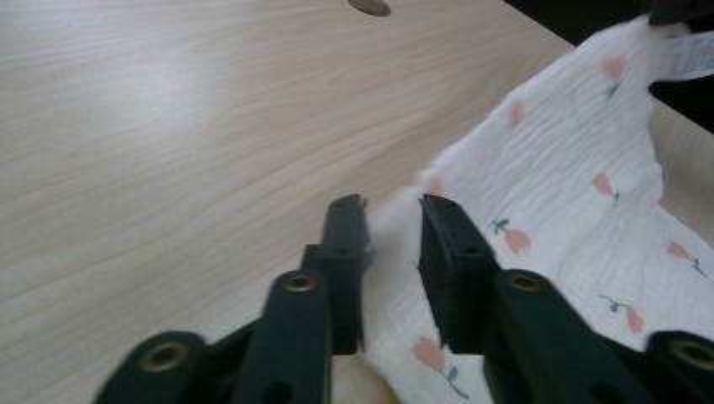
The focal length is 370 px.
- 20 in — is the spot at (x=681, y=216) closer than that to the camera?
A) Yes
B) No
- A
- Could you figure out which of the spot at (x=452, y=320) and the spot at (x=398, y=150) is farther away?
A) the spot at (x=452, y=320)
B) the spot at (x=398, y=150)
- B
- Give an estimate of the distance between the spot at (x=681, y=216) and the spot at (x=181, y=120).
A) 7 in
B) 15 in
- B
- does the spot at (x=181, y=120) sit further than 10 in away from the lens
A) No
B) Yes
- A
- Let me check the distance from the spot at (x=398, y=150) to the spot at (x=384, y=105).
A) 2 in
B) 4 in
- A
